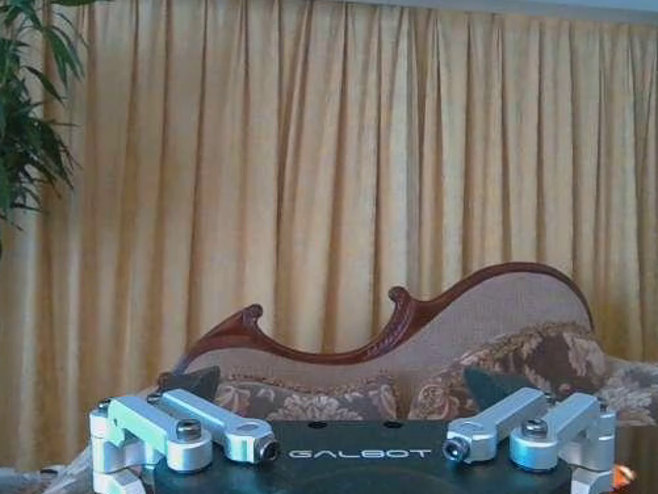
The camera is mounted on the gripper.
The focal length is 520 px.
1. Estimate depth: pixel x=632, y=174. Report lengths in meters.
2.72 meters.
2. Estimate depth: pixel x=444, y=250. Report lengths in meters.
2.60 meters.
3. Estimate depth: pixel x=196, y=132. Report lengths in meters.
2.45 meters.
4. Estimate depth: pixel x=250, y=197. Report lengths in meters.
2.47 meters.
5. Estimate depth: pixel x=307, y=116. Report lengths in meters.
2.53 meters.
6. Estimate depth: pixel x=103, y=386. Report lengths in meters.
2.36 meters.
